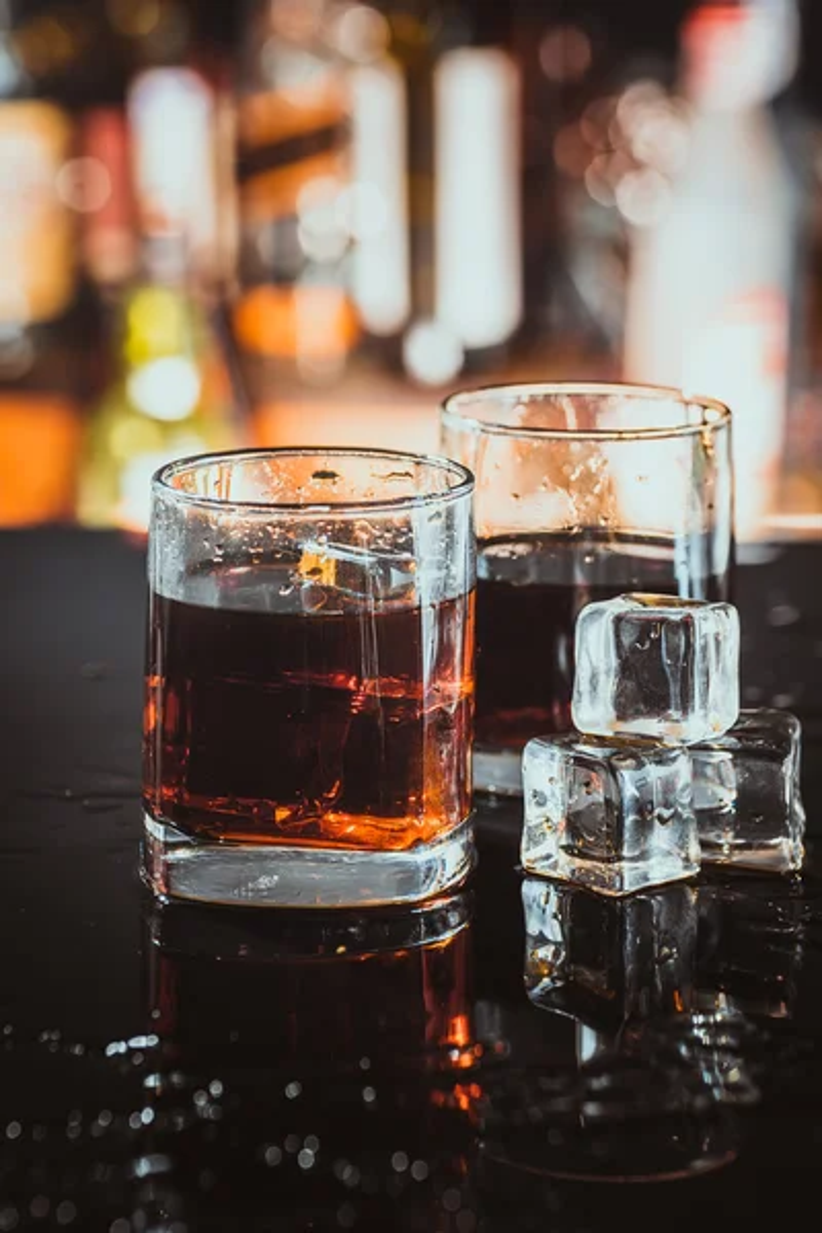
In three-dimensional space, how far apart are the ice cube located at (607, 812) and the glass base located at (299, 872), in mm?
69 millimetres
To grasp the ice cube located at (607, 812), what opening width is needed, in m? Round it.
0.03 metres
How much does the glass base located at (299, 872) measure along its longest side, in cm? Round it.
7 centimetres
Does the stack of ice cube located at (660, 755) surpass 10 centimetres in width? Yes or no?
no
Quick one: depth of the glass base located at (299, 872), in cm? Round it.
68 centimetres
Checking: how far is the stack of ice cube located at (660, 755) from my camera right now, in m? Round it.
0.68 metres
